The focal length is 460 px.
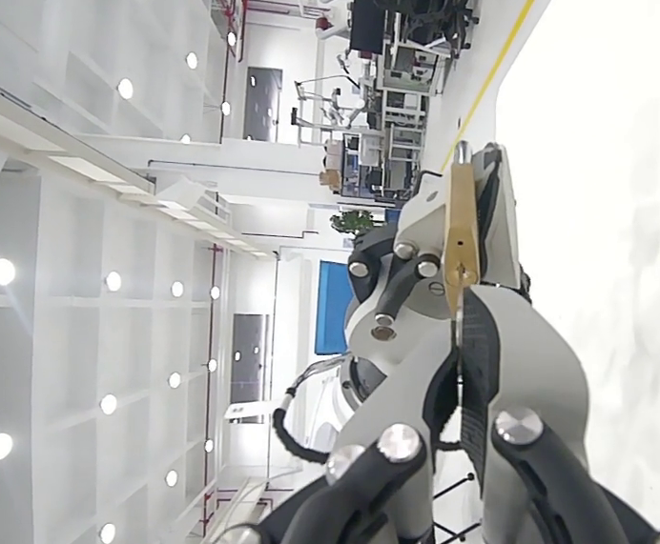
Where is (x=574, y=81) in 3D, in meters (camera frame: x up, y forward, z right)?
(0.180, 0.393, 0.225)

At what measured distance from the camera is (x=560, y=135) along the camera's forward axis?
16.44 inches

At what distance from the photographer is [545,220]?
45.0 centimetres

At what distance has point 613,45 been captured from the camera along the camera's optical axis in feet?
1.068

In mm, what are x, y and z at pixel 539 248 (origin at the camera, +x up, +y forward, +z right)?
(30, 464, 229)

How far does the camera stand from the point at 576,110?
38.6 centimetres

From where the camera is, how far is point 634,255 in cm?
28.5

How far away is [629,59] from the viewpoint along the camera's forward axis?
11.92 inches

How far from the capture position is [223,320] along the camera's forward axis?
6.605 m

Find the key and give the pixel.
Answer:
[455, 306]

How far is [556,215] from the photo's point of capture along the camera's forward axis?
42.5 cm
